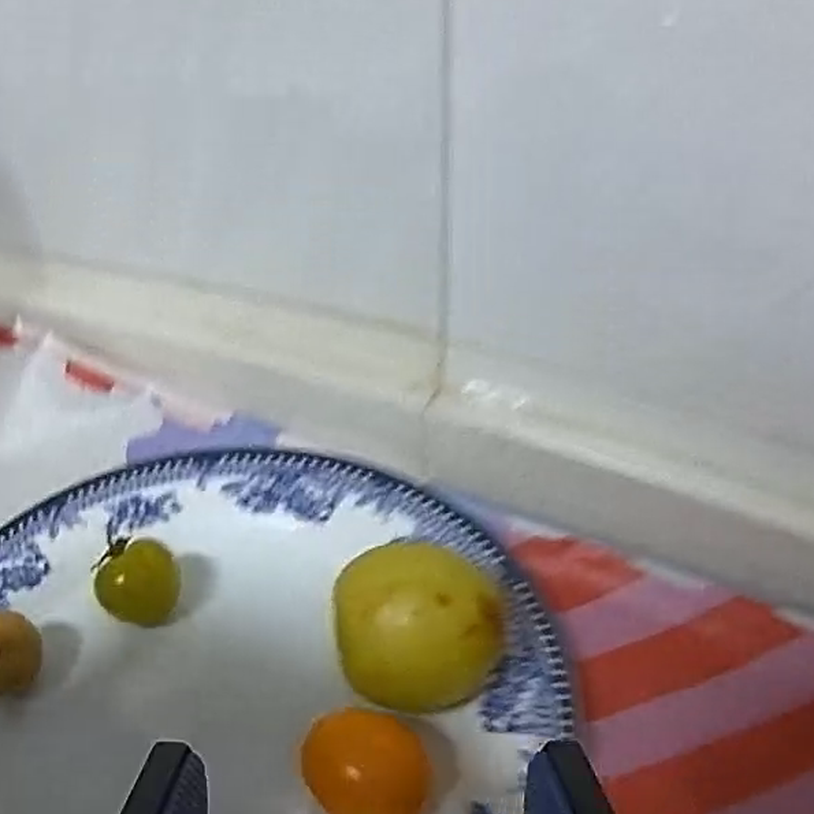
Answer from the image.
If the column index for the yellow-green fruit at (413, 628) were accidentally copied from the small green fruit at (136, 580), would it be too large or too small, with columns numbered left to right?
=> too small
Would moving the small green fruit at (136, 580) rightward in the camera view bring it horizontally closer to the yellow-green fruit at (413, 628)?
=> yes
